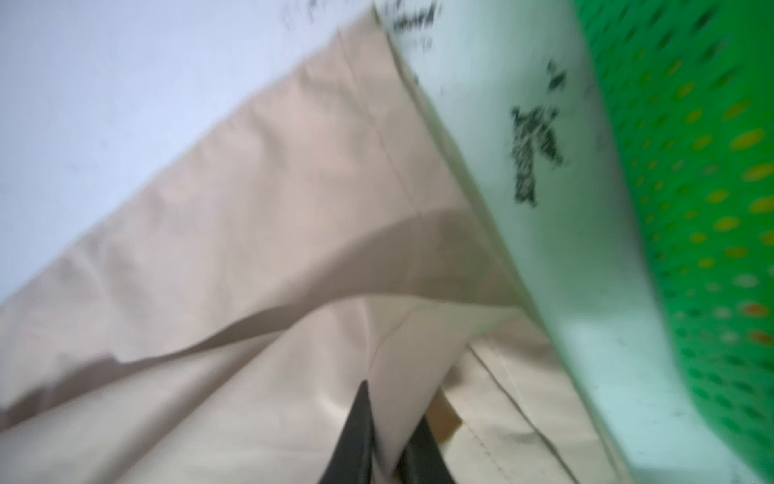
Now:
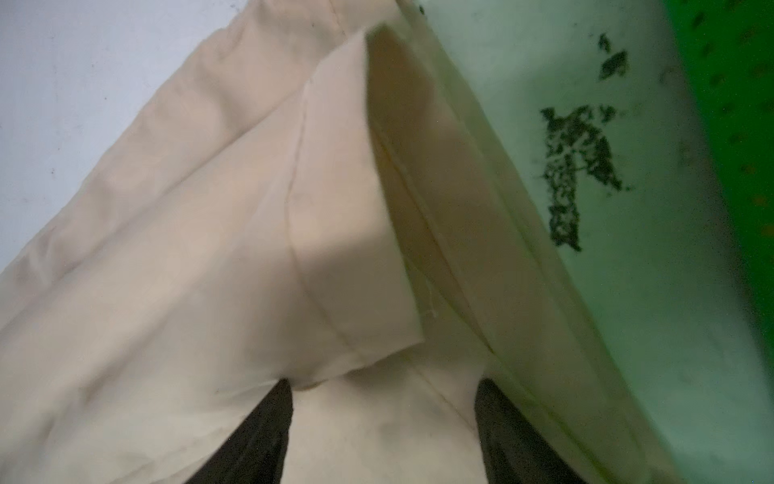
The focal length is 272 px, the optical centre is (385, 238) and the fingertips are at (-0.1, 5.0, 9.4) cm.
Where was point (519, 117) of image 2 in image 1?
[495, 115]
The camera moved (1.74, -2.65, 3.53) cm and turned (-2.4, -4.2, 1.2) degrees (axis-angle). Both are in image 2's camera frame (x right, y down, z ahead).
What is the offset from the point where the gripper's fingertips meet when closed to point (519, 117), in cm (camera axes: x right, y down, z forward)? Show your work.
In image 1: (495, 115)
Lens distortion: small, but non-square pixels can throw off triangulation
Estimated depth ~ 9.8 cm
Right of the camera ~ 4.8 cm
Down from the camera ~ -4.1 cm
From the fingertips = (right, down, depth) - fingertips = (4.8, -4.1, 9.8) - (-0.1, 5.0, 9.4) = (4.9, -9.1, 0.4) cm
Between the fingers? no
